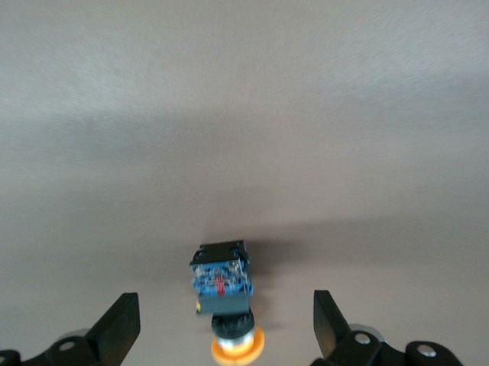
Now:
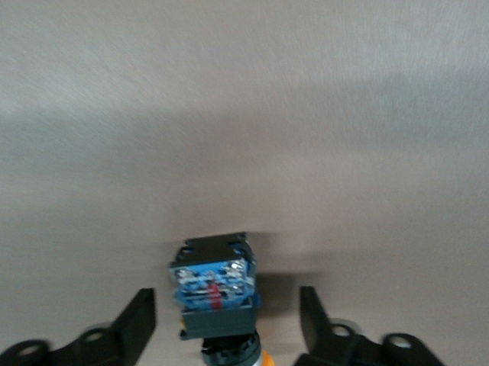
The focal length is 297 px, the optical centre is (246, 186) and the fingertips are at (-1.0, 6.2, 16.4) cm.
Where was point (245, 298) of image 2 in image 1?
[241, 287]
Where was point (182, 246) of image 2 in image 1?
[197, 250]
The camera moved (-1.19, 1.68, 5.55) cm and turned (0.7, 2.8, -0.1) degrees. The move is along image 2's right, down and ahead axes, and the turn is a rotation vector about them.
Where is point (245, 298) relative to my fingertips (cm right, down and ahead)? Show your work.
In image 1: (241, 287)
Lens distortion: small
Corrected for the turn = (241, 287) rotated by (-0.7, -2.8, 0.1) degrees = (226, 291)
Parallax in x = 226 − 245 = -19 px
Pixels from centre = 226 − 246 = -20 px
Depth = (focal length × move right − pixels from centre × move ahead) / parallax = (297 × (-1.19) − (-20) × 5.55) / (-19) = (-353.43 − (-111)) / (-19) = -242.43 / (-19) = 12.8 cm
Right of the camera = (x − centre x) × depth / focal length = (245 − 246) × 12.8 / 297 = 0.0 cm
Down from the camera = (y − centre y) × depth / focal length = (298 − 186) × 12.8 / 297 = 4.8 cm
Offset = (right, down, depth) − fingertips = (0.0, 4.8, 12.8) − (-1.0, 6.2, 16.4) = (1.0, -1.4, -3.6) cm
Would closing now pinch that exact spot? maybe
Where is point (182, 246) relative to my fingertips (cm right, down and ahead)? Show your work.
In image 1: (197, 250)
Lens distortion: small
Corrected for the turn = (197, 250) rotated by (-0.7, -2.8, 0.1) degrees = (182, 254)
Parallax in y = 254 − 246 = 8 px, too small to triangulate
Depth ≈ 14.5 cm
Right of the camera = (x − centre x) × depth / focal length = (182 − 246) × 14.5 / 297 = -3.1 cm
Down from the camera = (y − centre y) × depth / focal length = (246 − 186) × 14.5 / 297 = 2.9 cm
Offset = (right, down, depth) − fingertips = (-3.1, 2.9, 14.5) − (-1.0, 6.2, 16.4) = (-2.1, -3.3, -1.9) cm
Would closing now pinch that exact spot? no
